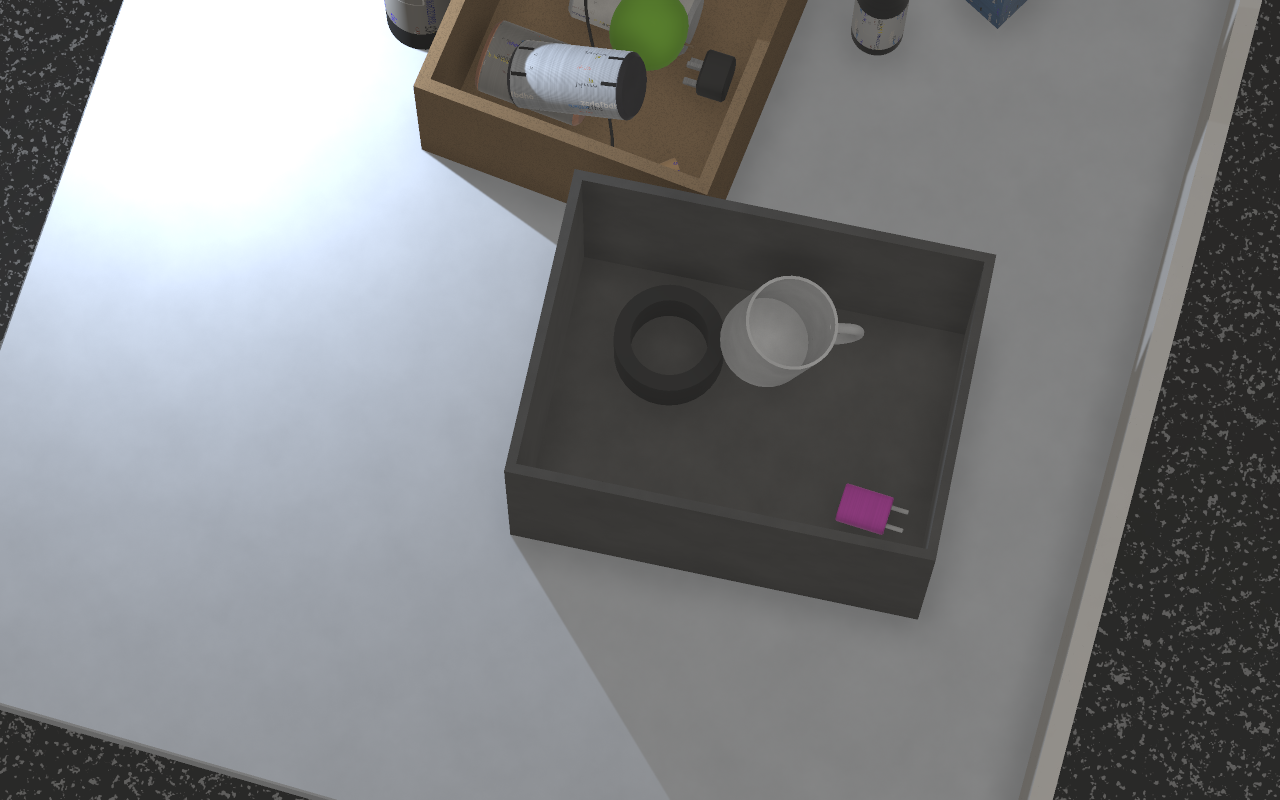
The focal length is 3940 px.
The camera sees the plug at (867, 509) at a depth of 3.8 m.
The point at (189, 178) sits 3.9 m from the camera.
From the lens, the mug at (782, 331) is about 3.8 m away.
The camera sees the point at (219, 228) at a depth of 3.9 m.
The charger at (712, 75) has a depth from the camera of 3.9 m.
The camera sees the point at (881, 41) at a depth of 3.9 m.
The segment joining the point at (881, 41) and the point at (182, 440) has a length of 0.8 m.
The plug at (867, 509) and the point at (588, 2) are 0.6 m apart.
